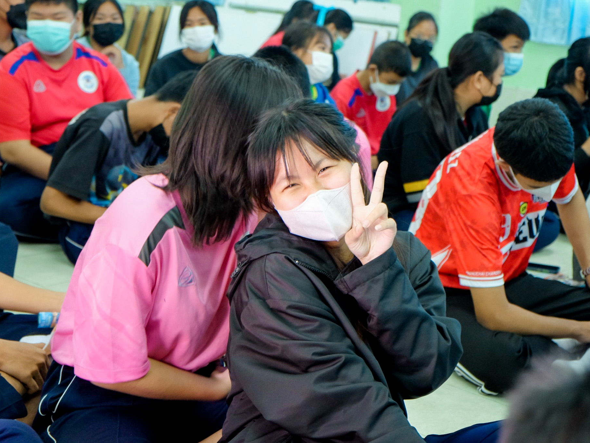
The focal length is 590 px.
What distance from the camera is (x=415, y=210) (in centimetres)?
245

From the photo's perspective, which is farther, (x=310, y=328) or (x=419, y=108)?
(x=419, y=108)

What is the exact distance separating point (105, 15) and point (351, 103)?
1605 mm

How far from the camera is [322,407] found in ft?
2.72

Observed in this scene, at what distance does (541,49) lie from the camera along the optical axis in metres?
5.72

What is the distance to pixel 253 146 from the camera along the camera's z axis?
1000 mm

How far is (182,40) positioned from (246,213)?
2.96 meters

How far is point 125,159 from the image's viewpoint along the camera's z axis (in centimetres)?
223

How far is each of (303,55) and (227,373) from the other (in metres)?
2.26

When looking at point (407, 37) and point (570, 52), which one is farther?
point (407, 37)

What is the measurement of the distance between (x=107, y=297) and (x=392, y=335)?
1.62ft

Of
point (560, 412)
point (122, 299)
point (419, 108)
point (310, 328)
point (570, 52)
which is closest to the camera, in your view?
point (560, 412)

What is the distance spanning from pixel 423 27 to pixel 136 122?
11.0ft

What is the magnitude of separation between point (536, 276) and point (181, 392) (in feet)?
6.01

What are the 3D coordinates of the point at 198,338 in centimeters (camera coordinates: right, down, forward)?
(-19, 23, 117)

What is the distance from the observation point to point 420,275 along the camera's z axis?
105cm

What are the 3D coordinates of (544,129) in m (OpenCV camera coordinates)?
(0.66, -0.24, 1.57)

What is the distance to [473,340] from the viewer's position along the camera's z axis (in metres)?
1.80

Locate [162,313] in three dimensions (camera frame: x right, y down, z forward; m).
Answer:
(-0.25, 0.17, 1.11)

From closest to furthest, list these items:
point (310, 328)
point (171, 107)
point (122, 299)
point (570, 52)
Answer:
1. point (310, 328)
2. point (122, 299)
3. point (171, 107)
4. point (570, 52)

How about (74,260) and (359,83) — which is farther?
(359,83)

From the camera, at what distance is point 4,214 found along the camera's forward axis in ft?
8.78

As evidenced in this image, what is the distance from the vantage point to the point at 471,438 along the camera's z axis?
3.35ft
